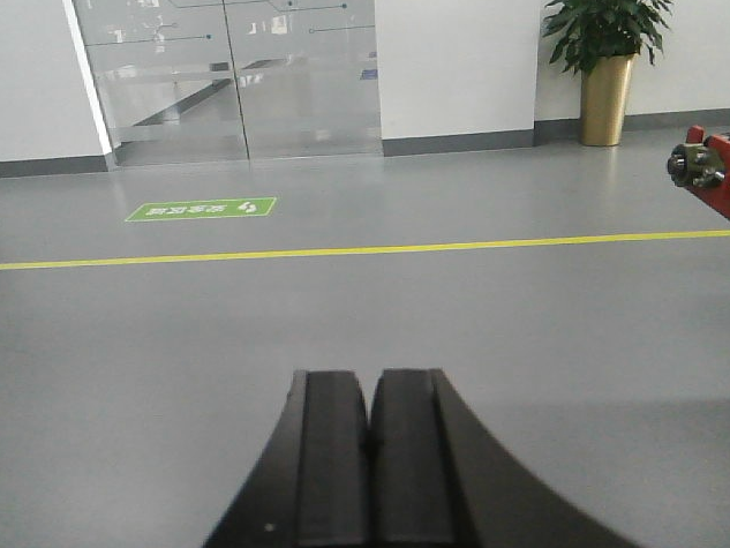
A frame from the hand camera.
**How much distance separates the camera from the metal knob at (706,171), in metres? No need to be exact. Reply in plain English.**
Relative to the camera, the metal knob at (706,171) sits at a depth of 0.8m.

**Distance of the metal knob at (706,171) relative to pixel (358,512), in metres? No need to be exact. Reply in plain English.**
Pixel (358,512) and the metal knob at (706,171) are 0.9m apart.

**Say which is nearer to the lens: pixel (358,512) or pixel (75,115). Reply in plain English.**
Between pixel (358,512) and pixel (75,115), the one more in the foreground is pixel (358,512).

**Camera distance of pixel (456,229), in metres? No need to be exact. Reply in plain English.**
Pixel (456,229) has a depth from the camera of 2.4m.

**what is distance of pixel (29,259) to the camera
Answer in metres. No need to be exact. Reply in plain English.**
Relative to the camera, pixel (29,259) sits at a depth of 2.5m.

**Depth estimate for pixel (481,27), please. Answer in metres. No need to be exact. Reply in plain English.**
Seen from the camera, pixel (481,27) lies at a depth of 3.2m.

